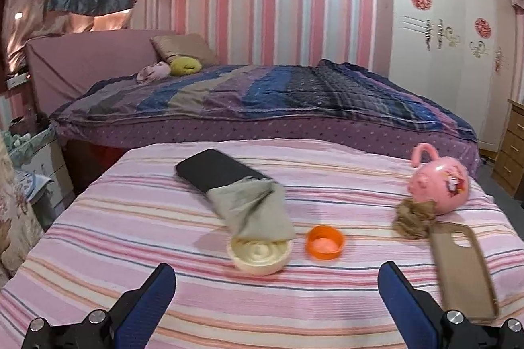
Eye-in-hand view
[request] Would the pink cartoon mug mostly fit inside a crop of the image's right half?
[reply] yes
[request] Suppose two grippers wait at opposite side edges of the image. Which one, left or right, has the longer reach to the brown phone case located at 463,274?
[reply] left
